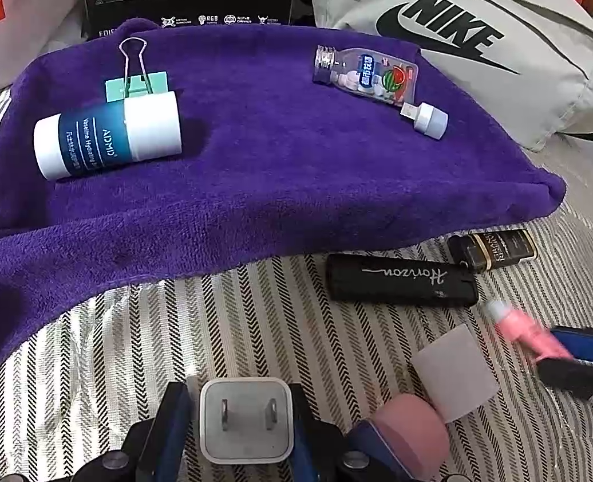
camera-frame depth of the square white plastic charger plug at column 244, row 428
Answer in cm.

roughly 8.7 centimetres

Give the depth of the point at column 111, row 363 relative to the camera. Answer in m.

roughly 0.114 metres

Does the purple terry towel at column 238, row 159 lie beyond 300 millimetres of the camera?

no

